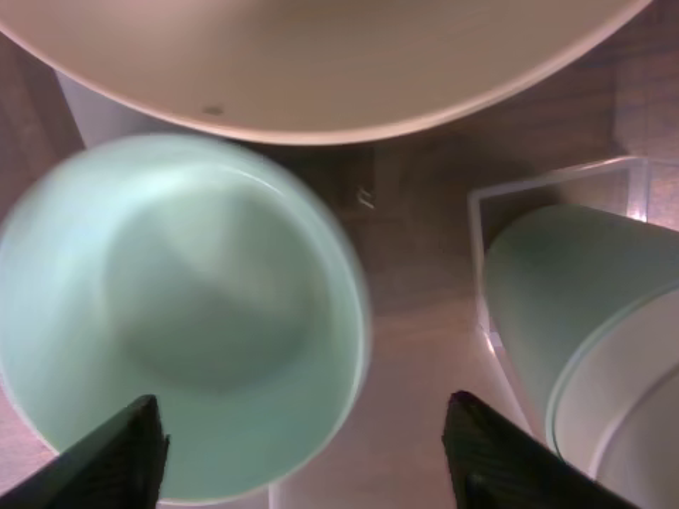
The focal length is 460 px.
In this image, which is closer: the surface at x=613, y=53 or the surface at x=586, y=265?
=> The surface at x=586, y=265
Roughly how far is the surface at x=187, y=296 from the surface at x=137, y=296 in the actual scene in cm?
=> 2.1cm
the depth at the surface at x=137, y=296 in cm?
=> 19.7cm
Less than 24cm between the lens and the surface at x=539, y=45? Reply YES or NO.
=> YES
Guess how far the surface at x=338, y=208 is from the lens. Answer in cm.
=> 19.5cm
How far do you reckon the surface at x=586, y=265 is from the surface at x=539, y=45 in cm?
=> 7.3cm
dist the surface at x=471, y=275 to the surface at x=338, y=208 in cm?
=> 6.8cm
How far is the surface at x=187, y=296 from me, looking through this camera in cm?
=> 20.3cm
